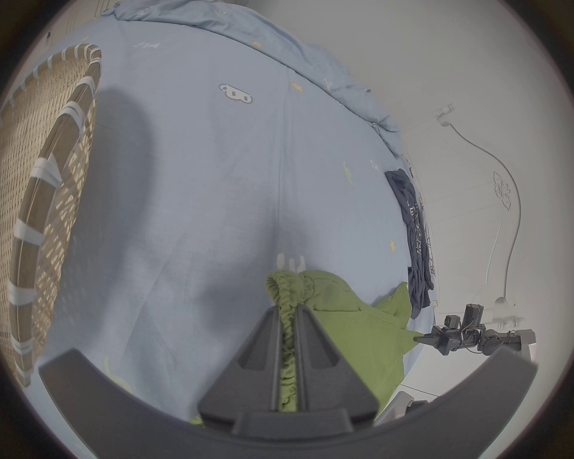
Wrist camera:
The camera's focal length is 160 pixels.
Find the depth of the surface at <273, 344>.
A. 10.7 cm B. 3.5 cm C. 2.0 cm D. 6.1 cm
D.
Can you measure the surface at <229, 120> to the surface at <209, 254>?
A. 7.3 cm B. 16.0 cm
B.
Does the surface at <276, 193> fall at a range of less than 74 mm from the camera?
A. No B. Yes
A.
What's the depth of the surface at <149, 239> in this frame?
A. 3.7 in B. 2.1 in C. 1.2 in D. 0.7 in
A.
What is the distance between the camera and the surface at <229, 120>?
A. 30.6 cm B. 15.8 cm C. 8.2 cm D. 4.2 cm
B.
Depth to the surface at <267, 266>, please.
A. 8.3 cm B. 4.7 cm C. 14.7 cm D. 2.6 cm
C.
